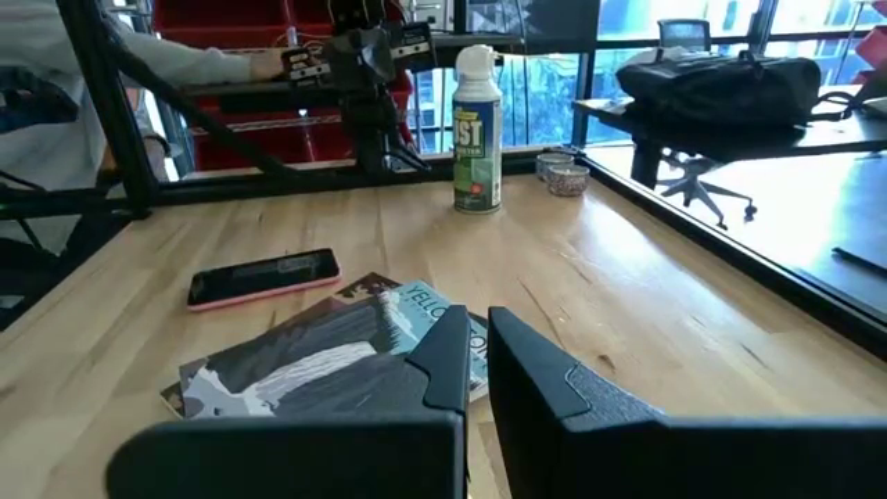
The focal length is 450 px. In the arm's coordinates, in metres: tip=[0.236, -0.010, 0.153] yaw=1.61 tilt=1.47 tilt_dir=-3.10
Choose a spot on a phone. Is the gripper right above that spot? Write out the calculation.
Phone: at (241, 283)
Spot straight below the gripper: below the picture
Error right in the picture ~ -0.227 m
Error up in the picture ~ 0.316 m
Picture right, in the arm's axes = (cos(yaw), sin(yaw)) = (cos(1.61), sin(1.61)) = (-0.039, 0.999)
Picture up, in the arm's axes = (-sin(yaw), cos(yaw)) = (-0.999, -0.039)
Move = error right * picture right + error up * picture up = -0.227 * (-0.039, 0.999) + 0.316 * (-0.999, -0.039) = (-0.307, -0.239) m
New position = tip + move = (0.236, -0.010) + (-0.307, -0.239) = (-0.071, -0.249) m
Length of the move = sqrt((-0.307)**2 + (-0.239)**2) = 0.389 m
Lined up (within 0.02 m)? 0.389 >= 0.02, so no
